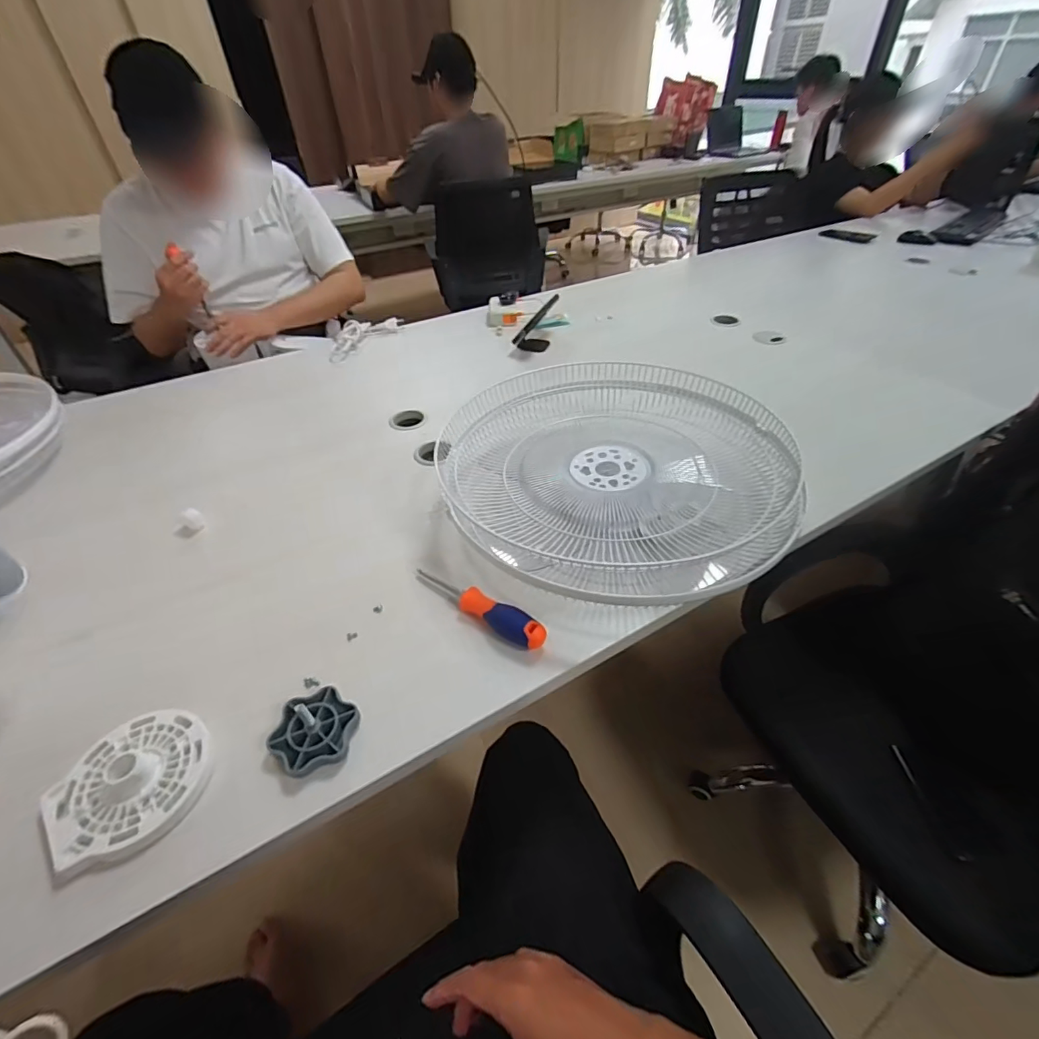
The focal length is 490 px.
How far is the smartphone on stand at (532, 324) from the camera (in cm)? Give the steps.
Edges: (559, 295), (513, 345)
Actual size across the line of sight ≈ 15.1 cm
Apparent size = √((559 − 513)² + (345 − 295)²) = 68 px
Depth = focal length × actual size ÷ apparent size = 490 × 15.1 ÷ 68 = 108.8 cm
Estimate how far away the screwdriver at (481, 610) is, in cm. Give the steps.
Edges: (419, 569), (543, 646)
Actual size across the line of sight ≈ 16.4 cm
Apparent size = √((543 − 419)² + (646 − 569)²) = 146 px
Depth = focal length × actual size ÷ apparent size = 490 × 16.4 ÷ 146 = 55.0 cm
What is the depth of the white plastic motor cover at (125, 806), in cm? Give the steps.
Edges: (47, 850), (208, 730)
Actual size across the line of sight ≈ 17.3 cm
Apparent size = √((208 − 47)² + (850 − 730)²) = 201 px
Depth = focal length × actual size ÷ apparent size = 490 × 17.3 ÷ 201 = 42.2 cm
